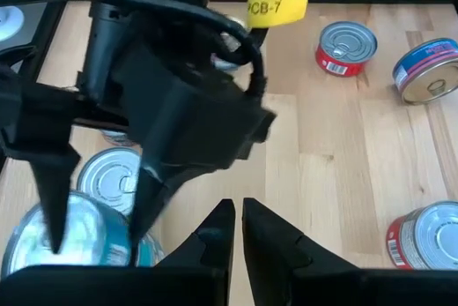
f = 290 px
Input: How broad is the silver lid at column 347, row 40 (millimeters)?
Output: Around 84 millimeters across.
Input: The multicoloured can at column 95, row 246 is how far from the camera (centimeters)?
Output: Around 19.5 centimeters.
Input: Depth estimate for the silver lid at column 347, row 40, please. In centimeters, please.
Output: It's roughly 43.7 centimeters from the lens.
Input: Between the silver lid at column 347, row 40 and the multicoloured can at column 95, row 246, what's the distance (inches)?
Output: I'd say 17.7 inches.
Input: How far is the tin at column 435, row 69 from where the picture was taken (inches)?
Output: It's 14.3 inches away.
